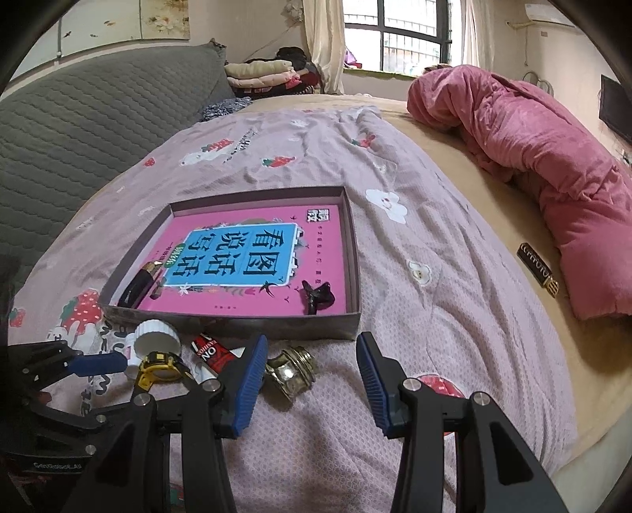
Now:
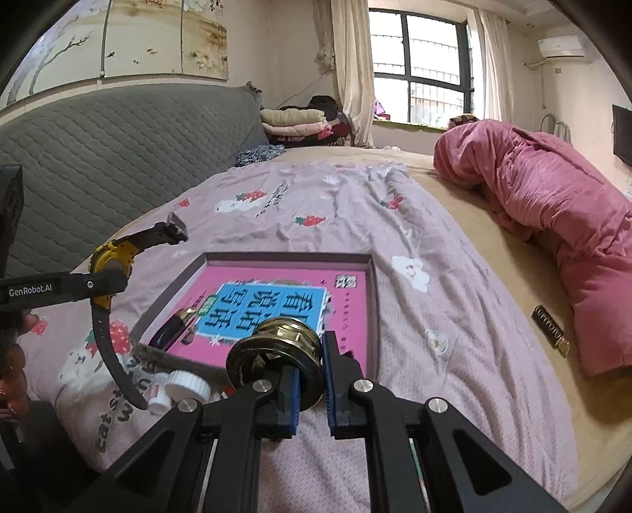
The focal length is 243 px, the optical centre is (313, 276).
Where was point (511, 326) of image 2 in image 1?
[497, 261]
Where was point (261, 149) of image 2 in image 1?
[227, 102]
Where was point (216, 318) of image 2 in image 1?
[184, 266]
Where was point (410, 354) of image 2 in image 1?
[392, 285]
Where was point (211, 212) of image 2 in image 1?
[176, 167]
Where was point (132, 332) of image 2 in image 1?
[101, 296]
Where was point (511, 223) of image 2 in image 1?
[490, 164]
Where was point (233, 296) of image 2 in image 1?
[200, 242]
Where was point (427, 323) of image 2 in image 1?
[408, 254]
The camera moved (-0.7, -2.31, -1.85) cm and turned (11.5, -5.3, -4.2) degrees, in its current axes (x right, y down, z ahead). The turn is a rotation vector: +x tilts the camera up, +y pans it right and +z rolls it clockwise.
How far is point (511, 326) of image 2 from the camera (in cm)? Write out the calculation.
Match in image 1: (497, 261)
Lens distortion: too large to triangulate
Depth ≈ 25.6 cm
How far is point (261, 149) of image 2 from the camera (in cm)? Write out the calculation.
Match in image 1: (227, 102)
Lens distortion: too large to triangulate
Depth ≈ 144.0 cm
